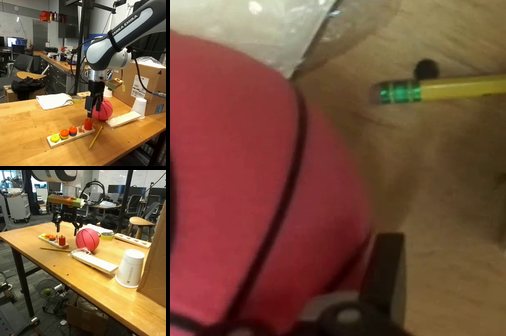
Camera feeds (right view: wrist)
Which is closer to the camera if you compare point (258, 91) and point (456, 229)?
point (258, 91)
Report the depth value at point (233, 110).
about 0.150 m
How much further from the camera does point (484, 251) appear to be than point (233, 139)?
about 0.087 m
